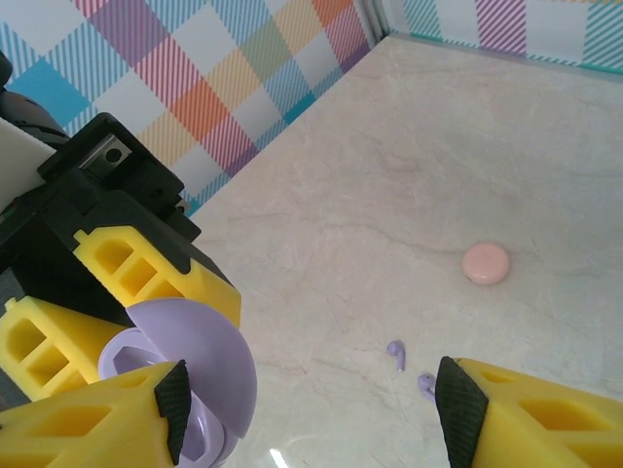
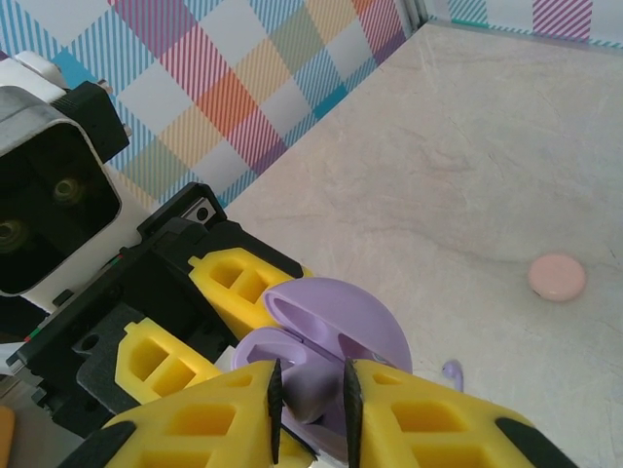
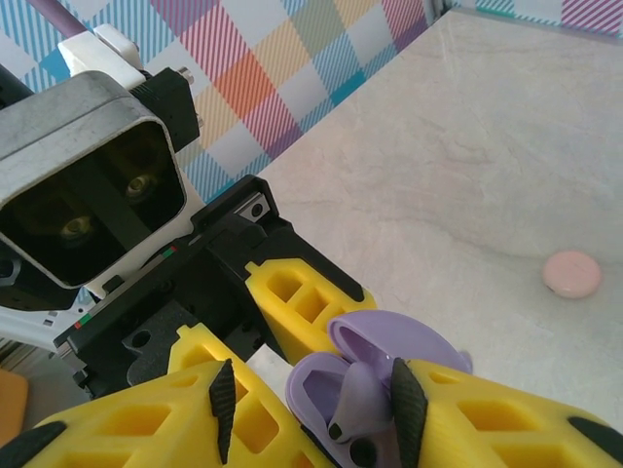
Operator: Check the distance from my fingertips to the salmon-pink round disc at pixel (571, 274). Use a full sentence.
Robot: The Euclidean distance from the gripper fingertips to the salmon-pink round disc at pixel (571, 274) is 15.3 in.
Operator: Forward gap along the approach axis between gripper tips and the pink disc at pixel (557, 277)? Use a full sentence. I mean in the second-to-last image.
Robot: The approach depth from the fingertips to the pink disc at pixel (557, 277) is about 10.0 in.
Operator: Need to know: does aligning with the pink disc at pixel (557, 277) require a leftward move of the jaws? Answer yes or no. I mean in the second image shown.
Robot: no
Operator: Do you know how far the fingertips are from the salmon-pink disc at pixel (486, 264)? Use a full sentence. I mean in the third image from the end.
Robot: From the end effector fingertips to the salmon-pink disc at pixel (486, 264) it is 15.4 in.
